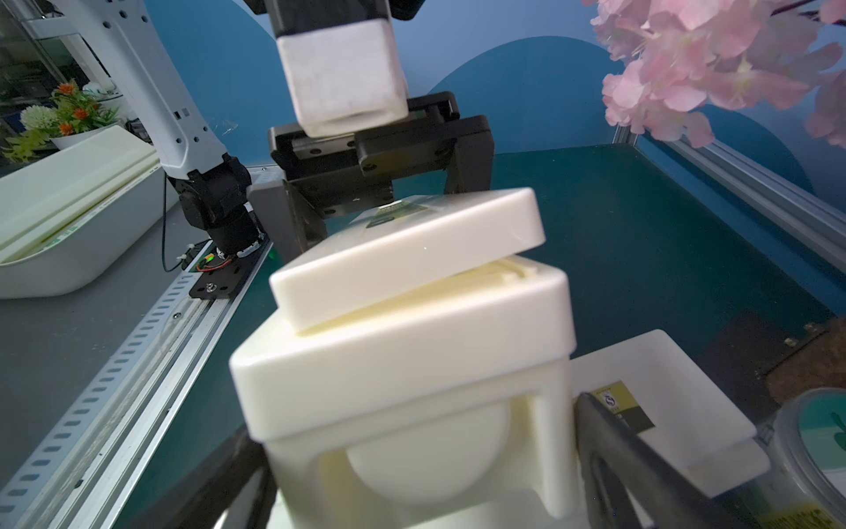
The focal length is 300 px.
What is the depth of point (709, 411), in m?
0.192
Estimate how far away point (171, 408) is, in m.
0.327
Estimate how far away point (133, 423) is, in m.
0.329
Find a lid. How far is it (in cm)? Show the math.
Location: (411, 257)
Opposite edges: (273, 293), (536, 198)
Apparent size = sqrt((536 - 273)^2 + (293 - 198)^2) = 280 px
Physical size: about 6.3 cm
Distance from the camera = focal length * physical size / apparent size = 300 * 6.3 / 280 = 6.8 cm
